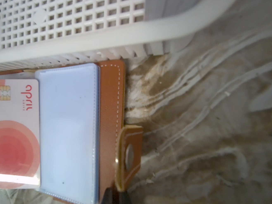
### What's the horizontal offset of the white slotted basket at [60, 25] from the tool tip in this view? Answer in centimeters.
Left 4.6 cm.

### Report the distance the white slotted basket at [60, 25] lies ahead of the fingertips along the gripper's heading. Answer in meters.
About 0.080 m.

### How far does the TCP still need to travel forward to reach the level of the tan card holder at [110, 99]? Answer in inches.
About 1.1 in.

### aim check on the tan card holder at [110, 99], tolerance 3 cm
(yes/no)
No.

